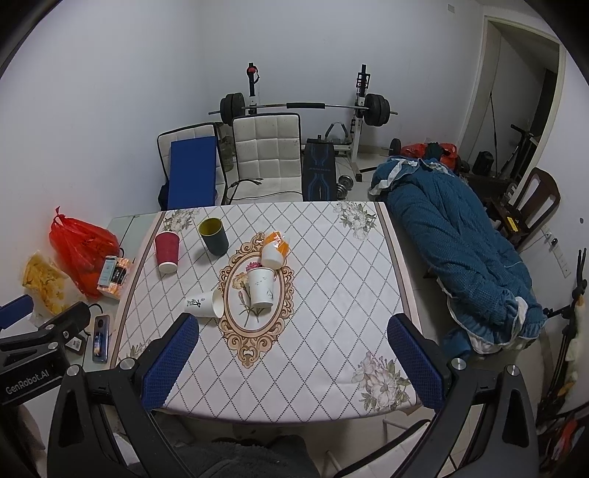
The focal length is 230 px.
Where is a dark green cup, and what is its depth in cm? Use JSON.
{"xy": [211, 229], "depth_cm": 63.3}
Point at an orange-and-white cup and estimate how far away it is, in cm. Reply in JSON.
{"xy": [275, 249], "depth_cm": 59.9}
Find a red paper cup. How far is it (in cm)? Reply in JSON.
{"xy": [166, 241], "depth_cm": 61.7}
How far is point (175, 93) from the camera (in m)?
1.163
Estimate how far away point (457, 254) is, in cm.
101.2
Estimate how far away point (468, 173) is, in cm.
219.8
